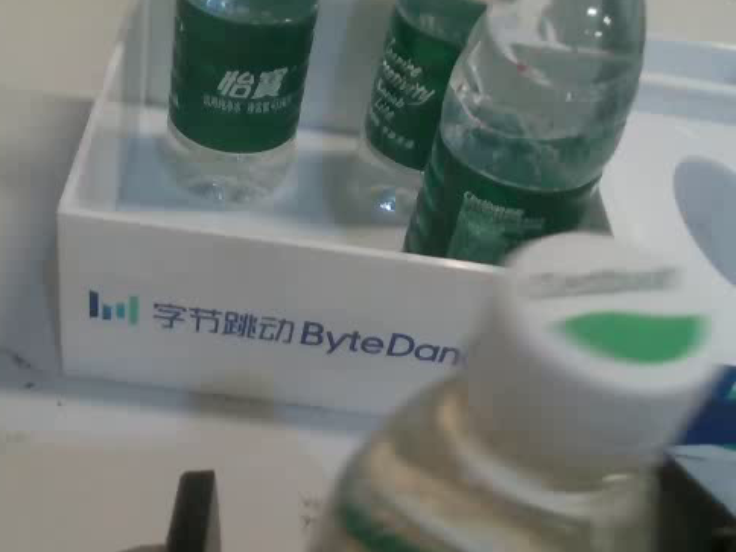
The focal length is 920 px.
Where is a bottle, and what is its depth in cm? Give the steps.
Pixel: (545, 75)
Edge pixels: (449, 89), (619, 137)
Span in pixels = √((619 − 449)² + (137 − 89)²) = 177 px
True span ≈ 5.7 cm
Depth = focal length × true span / span in pixels = 920 × 5.7 / 177 = 29.6 cm
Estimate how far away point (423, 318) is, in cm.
32.1
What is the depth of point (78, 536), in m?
0.30
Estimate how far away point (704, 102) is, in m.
0.42
